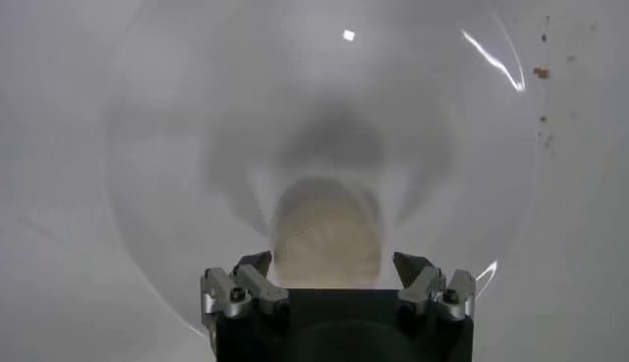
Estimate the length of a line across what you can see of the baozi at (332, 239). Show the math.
Physical size ≈ 8.2 cm
Edges: (275, 239), (378, 239)
Apparent size = 378 − 275 = 103 px
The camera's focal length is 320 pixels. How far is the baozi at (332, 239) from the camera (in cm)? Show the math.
Distance = focal length × physical size ÷ apparent size = 320 × 8.2 ÷ 103 = 25.5 cm
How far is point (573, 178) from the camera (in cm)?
28.1
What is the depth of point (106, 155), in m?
0.223
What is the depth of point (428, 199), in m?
0.262
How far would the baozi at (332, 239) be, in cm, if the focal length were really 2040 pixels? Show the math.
Distance = focal length × physical size ÷ apparent size = 2040 × 8.2 ÷ 103 = 162.4 cm
